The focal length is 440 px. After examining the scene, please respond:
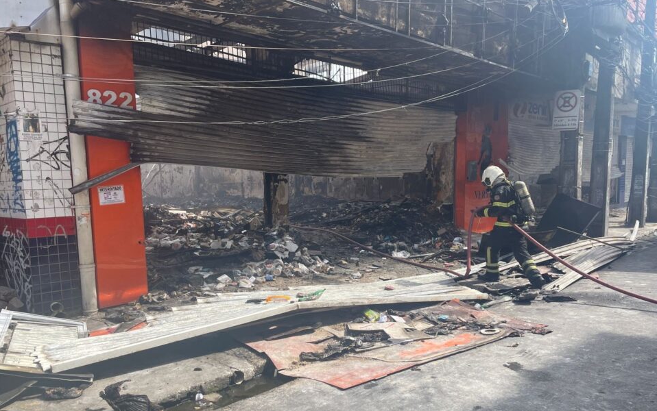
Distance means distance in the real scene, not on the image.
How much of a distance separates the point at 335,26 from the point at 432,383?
5.15 metres

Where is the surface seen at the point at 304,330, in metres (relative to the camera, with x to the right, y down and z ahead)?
(-0.28, 1.44, 5.05)

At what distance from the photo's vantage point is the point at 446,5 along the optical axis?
8.27 m

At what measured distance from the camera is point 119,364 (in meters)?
4.30

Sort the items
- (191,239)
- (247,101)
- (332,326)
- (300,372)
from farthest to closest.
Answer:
(191,239), (247,101), (332,326), (300,372)

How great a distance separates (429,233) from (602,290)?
13.9 feet

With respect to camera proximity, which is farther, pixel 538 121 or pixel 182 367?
pixel 538 121

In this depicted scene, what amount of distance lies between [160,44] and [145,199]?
710 inches

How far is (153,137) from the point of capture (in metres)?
6.09

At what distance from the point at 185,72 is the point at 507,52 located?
23.8 ft

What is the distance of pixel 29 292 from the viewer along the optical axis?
17.8 ft

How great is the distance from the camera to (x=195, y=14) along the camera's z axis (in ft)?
19.3

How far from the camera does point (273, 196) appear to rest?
936 cm

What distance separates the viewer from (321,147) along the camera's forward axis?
27.3 feet

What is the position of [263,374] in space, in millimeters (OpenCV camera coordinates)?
(-640, 1669, 4327)

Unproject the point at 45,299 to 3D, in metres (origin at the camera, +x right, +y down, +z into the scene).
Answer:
(-3.53, 1.18, 5.46)

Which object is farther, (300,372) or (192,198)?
(192,198)

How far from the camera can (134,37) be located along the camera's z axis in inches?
244

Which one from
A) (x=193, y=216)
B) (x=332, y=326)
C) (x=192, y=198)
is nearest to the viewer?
(x=332, y=326)

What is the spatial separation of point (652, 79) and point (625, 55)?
8.73ft

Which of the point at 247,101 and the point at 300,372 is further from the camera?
the point at 247,101

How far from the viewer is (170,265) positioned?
7527 mm

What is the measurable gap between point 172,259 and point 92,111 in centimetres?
317
